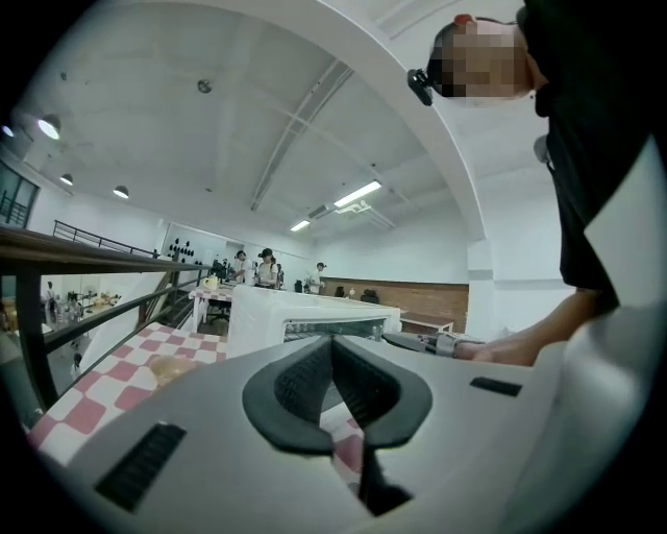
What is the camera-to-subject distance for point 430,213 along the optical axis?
292.3 centimetres

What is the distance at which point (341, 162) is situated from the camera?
2.655m

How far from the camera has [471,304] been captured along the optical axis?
6.449ft

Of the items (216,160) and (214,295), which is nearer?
(214,295)

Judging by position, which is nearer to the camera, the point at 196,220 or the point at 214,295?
the point at 214,295

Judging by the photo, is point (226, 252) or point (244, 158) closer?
point (244, 158)

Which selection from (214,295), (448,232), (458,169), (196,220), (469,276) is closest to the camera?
(458,169)

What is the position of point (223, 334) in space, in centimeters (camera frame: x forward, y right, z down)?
(203.1, -162.5, 112.2)

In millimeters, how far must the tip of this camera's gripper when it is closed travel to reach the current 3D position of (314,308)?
116

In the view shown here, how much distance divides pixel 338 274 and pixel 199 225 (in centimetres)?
478.0

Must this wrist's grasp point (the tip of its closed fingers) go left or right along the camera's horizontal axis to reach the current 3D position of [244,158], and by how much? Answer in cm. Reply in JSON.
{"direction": "left", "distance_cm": 182.7}

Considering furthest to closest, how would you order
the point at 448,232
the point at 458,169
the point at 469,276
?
the point at 448,232, the point at 469,276, the point at 458,169

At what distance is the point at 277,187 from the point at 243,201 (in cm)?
191.7

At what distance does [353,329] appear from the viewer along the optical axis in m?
0.478

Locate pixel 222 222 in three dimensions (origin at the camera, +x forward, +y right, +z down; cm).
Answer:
(455.4, -352.7, -129.4)

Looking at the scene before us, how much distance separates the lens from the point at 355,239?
4.539 meters

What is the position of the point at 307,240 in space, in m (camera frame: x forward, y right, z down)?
(5.900, -0.803, -0.812)

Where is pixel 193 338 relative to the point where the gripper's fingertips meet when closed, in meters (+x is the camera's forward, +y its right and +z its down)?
(0.356, -0.541, 0.249)

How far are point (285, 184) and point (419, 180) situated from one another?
302.1 cm

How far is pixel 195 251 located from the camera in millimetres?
4326

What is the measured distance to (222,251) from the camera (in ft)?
15.461

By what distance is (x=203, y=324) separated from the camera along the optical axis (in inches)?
83.01

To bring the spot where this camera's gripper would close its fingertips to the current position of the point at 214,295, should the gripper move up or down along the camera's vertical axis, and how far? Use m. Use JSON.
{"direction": "down", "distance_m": 0.317}

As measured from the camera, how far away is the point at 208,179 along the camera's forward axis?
355.5cm

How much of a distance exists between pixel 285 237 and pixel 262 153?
3160 mm

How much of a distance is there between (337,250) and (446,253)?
3.189m

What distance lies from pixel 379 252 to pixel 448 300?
6.265ft
